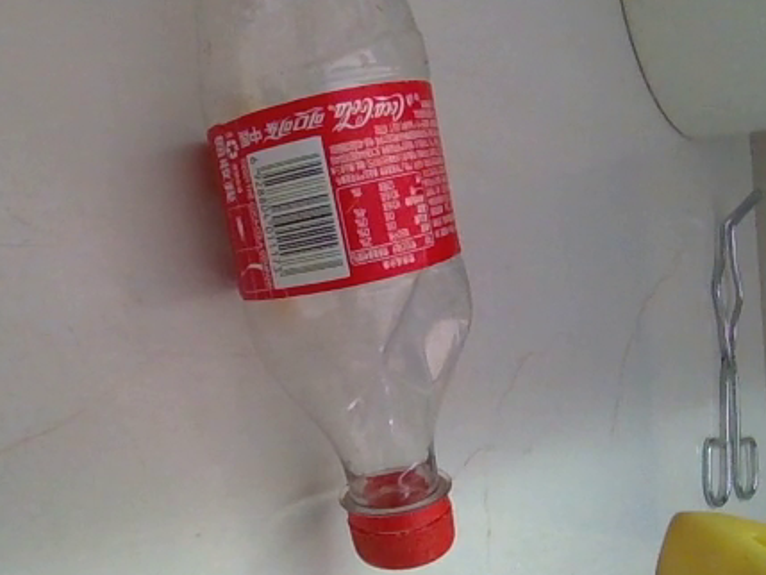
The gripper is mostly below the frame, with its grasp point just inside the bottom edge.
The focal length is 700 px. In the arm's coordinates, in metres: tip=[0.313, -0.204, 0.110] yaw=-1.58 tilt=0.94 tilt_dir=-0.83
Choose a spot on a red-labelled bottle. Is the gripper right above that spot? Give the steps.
Red-labelled bottle: pixel (338, 220)
Going straight down, the gripper lands at: (17, 485)
Gap right in the picture ≈ 0.053 m
Gap up in the picture ≈ 0.060 m
Picture right, in the arm's axes = (cos(yaw), sin(yaw)) = (cos(-1.58), sin(-1.58)) = (-0.009, -1.000)
Picture up, in the arm's axes = (-sin(yaw), cos(yaw)) = (1.000, -0.009)
Move = gap right × picture right + gap up × picture up = 0.053 × (-0.009, -1.000) + 0.060 × (1.000, -0.009) = (0.060, -0.054) m
New position = tip + move = (0.313, -0.204) + (0.060, -0.054) = (0.373, -0.258) m
Distance to move = √(0.060² + (-0.054)²) = 0.081 m
Lined up (within 0.02 m)? 0.081 ≥ 0.02, so no
